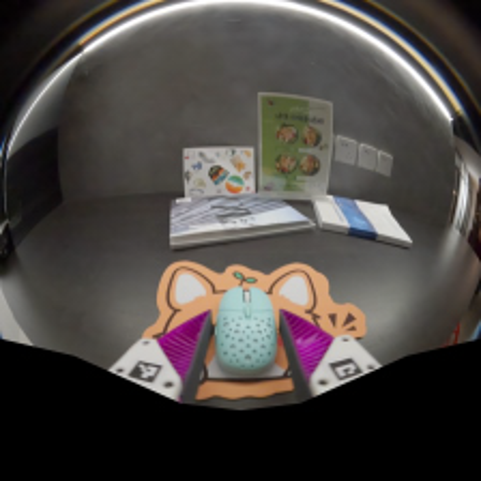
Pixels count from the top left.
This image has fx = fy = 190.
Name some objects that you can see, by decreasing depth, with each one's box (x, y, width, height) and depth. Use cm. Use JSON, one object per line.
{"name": "white card with stickers", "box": [183, 146, 73, 52], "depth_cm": 52.1}
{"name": "white wall socket", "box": [359, 144, 19, 26], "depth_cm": 51.6}
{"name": "white wall socket", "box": [376, 150, 17, 26], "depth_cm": 51.4}
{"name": "white wall socket", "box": [335, 135, 21, 30], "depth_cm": 51.0}
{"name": "green menu sign", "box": [258, 92, 75, 108], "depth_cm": 46.0}
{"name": "white book with blue band", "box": [314, 195, 98, 52], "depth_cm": 41.9}
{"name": "gray book", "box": [170, 195, 146, 54], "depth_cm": 37.5}
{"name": "orange cartoon mouse pad", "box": [144, 262, 223, 137], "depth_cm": 22.8}
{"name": "light blue computer mouse", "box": [215, 286, 62, 90], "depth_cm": 14.2}

